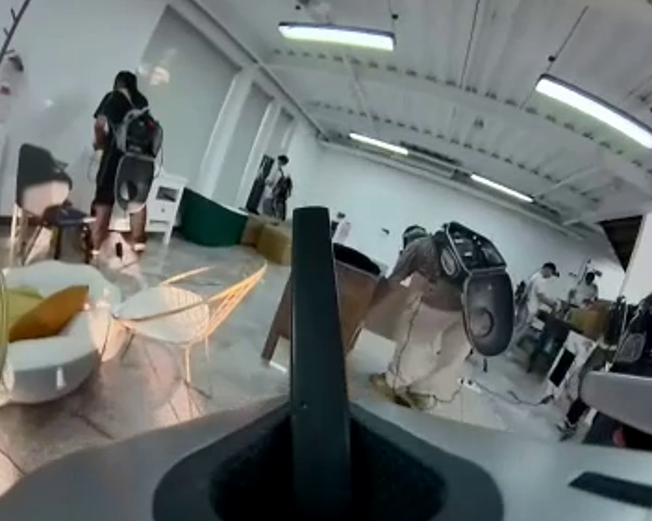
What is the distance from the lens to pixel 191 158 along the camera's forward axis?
3.502 metres

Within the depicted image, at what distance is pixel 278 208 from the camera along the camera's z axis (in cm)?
500.2

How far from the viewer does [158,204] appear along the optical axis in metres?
2.654

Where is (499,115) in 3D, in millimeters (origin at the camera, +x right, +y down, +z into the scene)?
(1983, -1635, 2686)

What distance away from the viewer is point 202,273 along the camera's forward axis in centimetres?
258.4

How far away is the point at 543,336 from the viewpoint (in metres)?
3.352

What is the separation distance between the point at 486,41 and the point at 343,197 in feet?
11.587

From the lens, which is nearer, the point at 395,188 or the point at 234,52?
the point at 234,52

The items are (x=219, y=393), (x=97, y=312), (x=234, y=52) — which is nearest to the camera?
(x=97, y=312)

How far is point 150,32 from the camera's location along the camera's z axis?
2.095 metres

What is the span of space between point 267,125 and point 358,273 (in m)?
4.072

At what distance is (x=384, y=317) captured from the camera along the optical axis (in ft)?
6.948

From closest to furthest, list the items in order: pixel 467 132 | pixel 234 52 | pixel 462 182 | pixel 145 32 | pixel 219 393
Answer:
pixel 219 393, pixel 145 32, pixel 234 52, pixel 467 132, pixel 462 182

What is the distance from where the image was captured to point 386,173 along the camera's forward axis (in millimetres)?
4885

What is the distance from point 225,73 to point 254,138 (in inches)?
49.43

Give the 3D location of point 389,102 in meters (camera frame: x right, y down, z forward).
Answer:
(0.976, -2.375, 3.829)

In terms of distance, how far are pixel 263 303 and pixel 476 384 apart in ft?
6.990

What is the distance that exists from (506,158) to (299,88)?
3.668m

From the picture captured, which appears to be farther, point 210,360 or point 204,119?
point 204,119

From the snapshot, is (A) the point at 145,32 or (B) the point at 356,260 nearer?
(B) the point at 356,260

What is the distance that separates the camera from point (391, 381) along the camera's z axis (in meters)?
1.757

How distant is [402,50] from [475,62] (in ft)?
2.536

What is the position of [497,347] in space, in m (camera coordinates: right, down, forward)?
(0.907, 0.463, 1.324)
